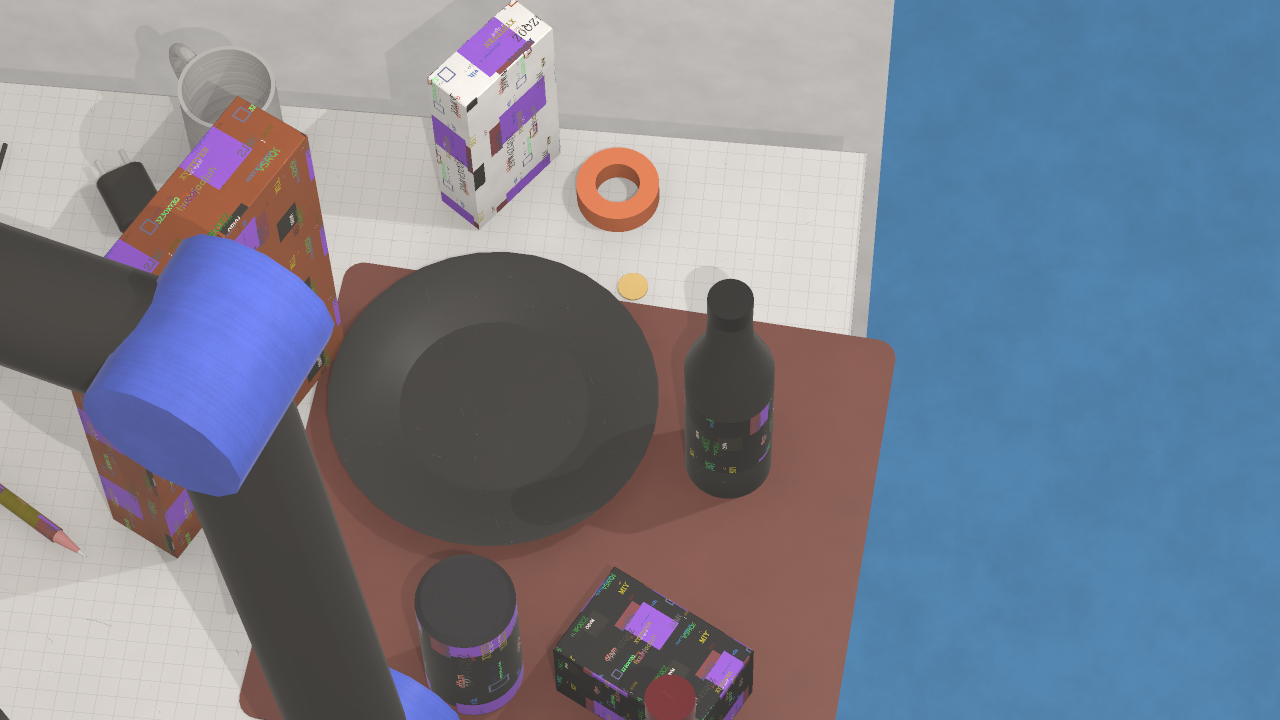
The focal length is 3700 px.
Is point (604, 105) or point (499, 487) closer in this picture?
point (499, 487)

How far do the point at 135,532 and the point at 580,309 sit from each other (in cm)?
34.8

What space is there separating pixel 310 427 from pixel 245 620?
482mm

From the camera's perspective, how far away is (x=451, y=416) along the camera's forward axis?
2583 mm

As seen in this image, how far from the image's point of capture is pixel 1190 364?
3.45 m

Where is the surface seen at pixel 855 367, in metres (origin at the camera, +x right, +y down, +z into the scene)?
(0.152, 0.005, 2.601)

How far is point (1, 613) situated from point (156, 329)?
70.5 centimetres

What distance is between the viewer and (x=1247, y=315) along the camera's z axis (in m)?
3.47

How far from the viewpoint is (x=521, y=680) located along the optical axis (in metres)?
2.49

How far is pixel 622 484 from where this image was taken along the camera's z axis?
254.0cm

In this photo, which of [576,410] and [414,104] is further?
[414,104]

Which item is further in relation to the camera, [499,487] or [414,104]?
[414,104]

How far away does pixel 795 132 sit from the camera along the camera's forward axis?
10.139 ft

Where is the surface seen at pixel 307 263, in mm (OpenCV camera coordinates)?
(-222, -65, 2473)

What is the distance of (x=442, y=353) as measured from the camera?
260.6 cm

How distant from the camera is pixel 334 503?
8.389ft

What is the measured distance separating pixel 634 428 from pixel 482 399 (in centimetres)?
11.1

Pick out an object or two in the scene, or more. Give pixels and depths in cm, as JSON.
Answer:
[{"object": "bottle", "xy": [729, 397], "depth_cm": 242.6}, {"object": "can", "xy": [470, 633], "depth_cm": 237.7}]
